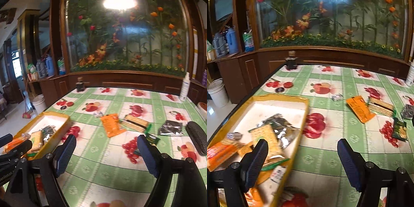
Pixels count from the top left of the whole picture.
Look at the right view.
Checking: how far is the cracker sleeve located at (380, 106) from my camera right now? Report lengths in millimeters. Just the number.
328
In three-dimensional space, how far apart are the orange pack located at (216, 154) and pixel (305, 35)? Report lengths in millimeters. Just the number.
1304
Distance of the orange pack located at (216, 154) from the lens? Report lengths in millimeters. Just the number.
161
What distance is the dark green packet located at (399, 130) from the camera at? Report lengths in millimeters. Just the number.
261
